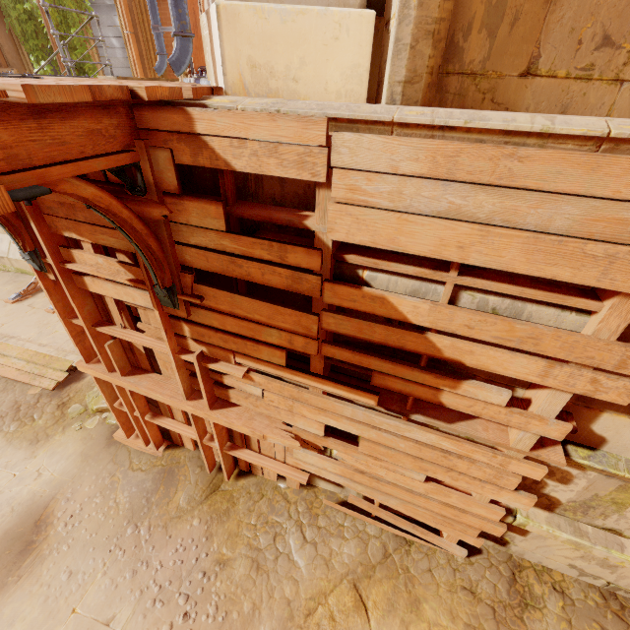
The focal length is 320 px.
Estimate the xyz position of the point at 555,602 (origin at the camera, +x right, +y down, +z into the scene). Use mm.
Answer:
(2479, 2965, 3244)

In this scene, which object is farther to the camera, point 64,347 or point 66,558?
point 64,347

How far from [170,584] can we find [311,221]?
4.37 m

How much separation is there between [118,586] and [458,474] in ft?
13.2

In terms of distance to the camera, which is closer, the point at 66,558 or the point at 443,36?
the point at 443,36

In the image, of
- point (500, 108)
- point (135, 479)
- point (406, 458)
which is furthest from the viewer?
point (135, 479)

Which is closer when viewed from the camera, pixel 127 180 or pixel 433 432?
pixel 127 180

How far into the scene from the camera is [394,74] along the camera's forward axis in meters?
2.15

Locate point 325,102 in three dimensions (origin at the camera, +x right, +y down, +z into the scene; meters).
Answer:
(0.06, -1.29, 1.92)

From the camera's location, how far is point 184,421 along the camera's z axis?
448 cm

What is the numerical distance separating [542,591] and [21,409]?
28.5 feet

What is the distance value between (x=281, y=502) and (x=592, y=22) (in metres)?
5.52

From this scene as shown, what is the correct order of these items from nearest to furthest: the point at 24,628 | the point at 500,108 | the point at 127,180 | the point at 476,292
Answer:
1. the point at 476,292
2. the point at 127,180
3. the point at 500,108
4. the point at 24,628

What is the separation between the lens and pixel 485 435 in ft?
8.30

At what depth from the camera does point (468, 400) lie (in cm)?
232

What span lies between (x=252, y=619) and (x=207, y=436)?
2.01 m

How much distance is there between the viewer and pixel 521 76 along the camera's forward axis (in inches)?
90.8

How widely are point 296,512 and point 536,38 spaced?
522cm

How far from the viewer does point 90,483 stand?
4.74m

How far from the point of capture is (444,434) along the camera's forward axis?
8.66 feet

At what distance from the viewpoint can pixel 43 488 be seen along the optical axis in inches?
189

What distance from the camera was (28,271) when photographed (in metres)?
9.86

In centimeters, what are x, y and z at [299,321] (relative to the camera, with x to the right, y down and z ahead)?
(-12, 5, 248)
